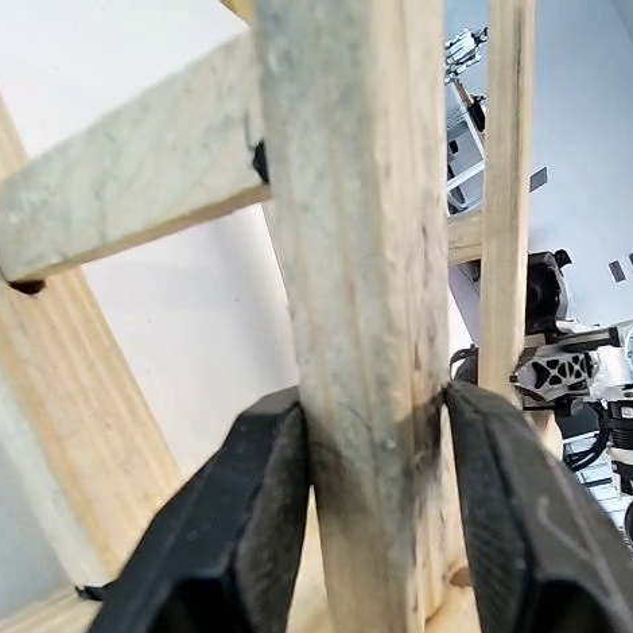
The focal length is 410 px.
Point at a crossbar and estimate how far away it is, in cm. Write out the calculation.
Pixel: (119, 187)
Edges: (103, 117), (173, 234)
Span in pixels = √((173 − 103)² + (234 − 117)²) = 136 px
Physical span ≈ 3.0 cm
Distance from the camera = focal length × physical span ÷ span in pixels = 410 × 3.0 ÷ 136 = 9.0 cm
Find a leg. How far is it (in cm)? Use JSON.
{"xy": [361, 268], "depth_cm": 7.0}
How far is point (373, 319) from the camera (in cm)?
7.2
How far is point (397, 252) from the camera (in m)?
0.071
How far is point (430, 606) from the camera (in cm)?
9.6
